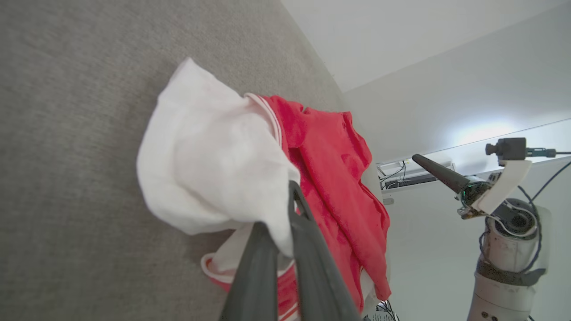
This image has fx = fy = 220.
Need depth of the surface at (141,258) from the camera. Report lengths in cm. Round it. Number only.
11
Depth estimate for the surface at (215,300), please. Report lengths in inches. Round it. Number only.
5
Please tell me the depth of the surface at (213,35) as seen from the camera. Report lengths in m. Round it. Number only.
0.17
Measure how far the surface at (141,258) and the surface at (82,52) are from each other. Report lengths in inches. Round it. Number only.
4
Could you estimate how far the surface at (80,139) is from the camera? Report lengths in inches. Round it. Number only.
4
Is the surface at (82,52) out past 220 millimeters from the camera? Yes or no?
No.
